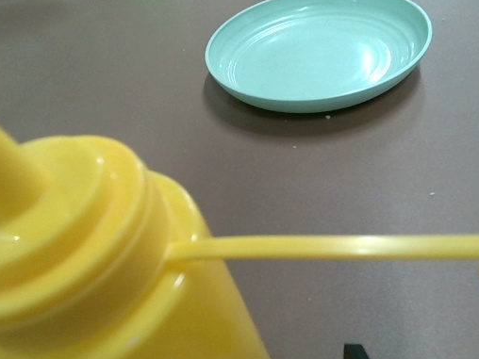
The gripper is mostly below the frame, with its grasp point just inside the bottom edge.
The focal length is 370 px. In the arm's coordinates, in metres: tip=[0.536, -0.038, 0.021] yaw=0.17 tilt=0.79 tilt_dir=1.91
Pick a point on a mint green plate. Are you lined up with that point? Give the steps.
Mint green plate: pixel (304, 51)
Going straight down, the gripper lands at: (239, 350)
Error right in the picture ≈ 0.051 m
Error up in the picture ≈ 0.287 m
Picture right, in the arm's axes = (cos(yaw), sin(yaw)) = (cos(0.17), sin(0.17)) = (0.986, 0.169)
Picture up, in the arm's axes = (-sin(yaw), cos(yaw)) = (-0.169, 0.986)
Move = error right · picture right + error up · picture up = 0.051 · (0.986, 0.169) + 0.287 · (-0.169, 0.986) = (0.002, 0.292) m
Target = tip + move = (0.536, -0.038) + (0.002, 0.292) = (0.538, 0.254) m
Distance to move = √(0.002² + 0.292²) = 0.292 m
Lined up (within 0.02 m)? 0.292 ≥ 0.02, so no
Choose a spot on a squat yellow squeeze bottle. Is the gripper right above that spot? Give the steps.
Squat yellow squeeze bottle: pixel (103, 310)
Going straight down, the gripper lands at: (239, 350)
Error right in the picture ≈ 0.001 m
Error up in the picture ≈ -0.028 m, after correcting for the viewing angle (in raw pixels, the point is above the landing spot)
Picture right, in the arm's axes = (cos(yaw), sin(yaw)) = (cos(0.17), sin(0.17)) = (0.986, 0.169)
Picture up, in the arm's axes = (-sin(yaw), cos(yaw)) = (-0.169, 0.986)
Move = error right · picture right + error up · picture up = 0.001 · (0.986, 0.169) + (-0.028) · (-0.169, 0.986) = (0.006, -0.027) m
Target = tip + move = (0.536, -0.038) + (0.006, -0.027) = (0.542, -0.065) m
Distance to move = √(0.006² + (-0.027)²) = 0.028 m
Lined up (within 0.02 m)? 0.028 ≥ 0.02, so no
